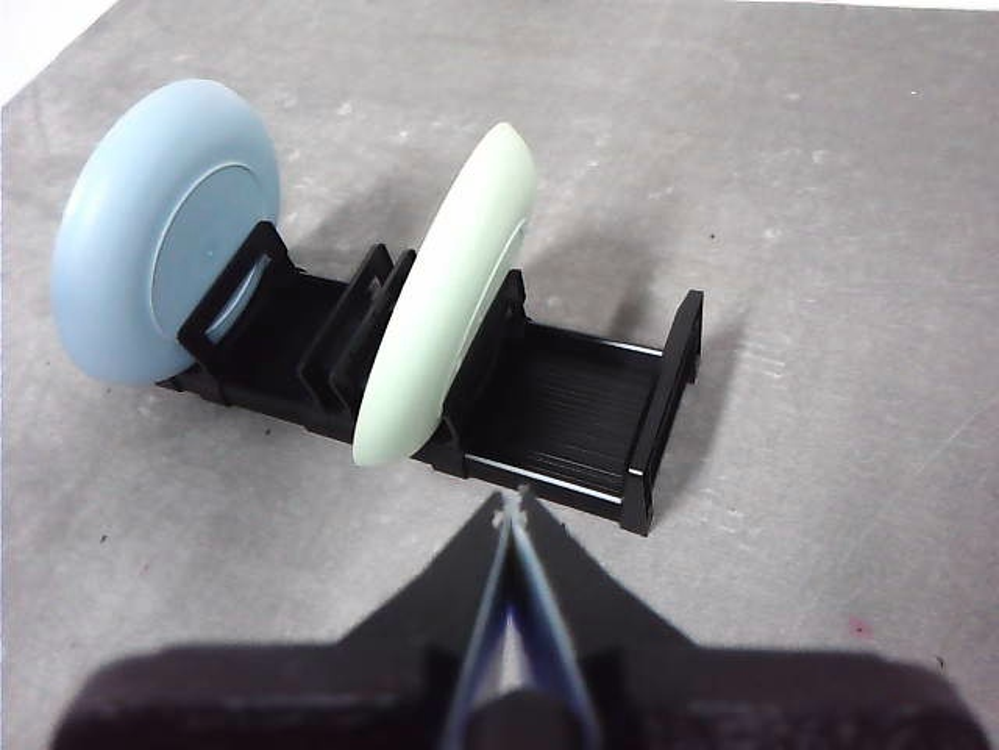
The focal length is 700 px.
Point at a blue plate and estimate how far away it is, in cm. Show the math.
Location: (178, 180)
Edge pixels: (78, 365), (238, 97)
Apparent size = sqrt((238 - 78)^2 + (365 - 97)^2) = 312 px
Real size ≈ 18.1 cm
Depth = focal length * real size / apparent size = 700 * 18.1 / 312 = 40.6 cm
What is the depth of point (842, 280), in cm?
46.2
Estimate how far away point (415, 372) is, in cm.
30.0
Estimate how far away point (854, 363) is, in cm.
42.9
